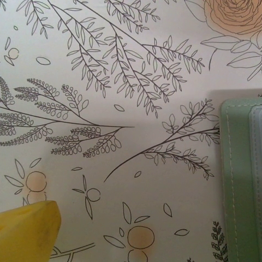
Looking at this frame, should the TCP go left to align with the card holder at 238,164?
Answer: nope
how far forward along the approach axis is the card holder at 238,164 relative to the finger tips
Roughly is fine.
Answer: approximately 0.01 m
